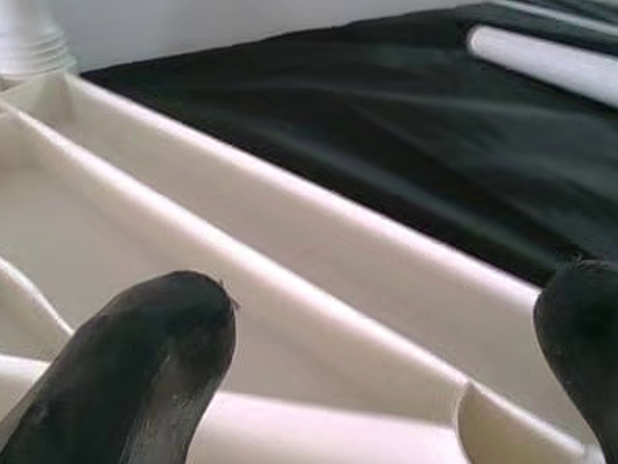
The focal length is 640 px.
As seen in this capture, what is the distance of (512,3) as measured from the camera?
2.660 feet

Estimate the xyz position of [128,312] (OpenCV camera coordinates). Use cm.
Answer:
(-2.3, 1.0, 8.0)

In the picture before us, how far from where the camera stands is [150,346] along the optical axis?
0.075 meters

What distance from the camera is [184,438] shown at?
8.5cm

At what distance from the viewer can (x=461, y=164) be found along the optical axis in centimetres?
41.4

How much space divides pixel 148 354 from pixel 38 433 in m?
0.016

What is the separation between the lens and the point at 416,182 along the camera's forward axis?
390 millimetres

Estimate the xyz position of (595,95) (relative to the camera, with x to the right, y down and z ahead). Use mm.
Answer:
(220, -105, 478)

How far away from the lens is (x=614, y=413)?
7.7cm

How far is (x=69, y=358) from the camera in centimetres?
7.0

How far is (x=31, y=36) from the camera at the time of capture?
1.370 feet

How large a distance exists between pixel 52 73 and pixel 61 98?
1.8 cm

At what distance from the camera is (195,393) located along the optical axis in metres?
0.087

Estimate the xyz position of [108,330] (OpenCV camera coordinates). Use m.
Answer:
(-0.024, 0.012, 0.075)
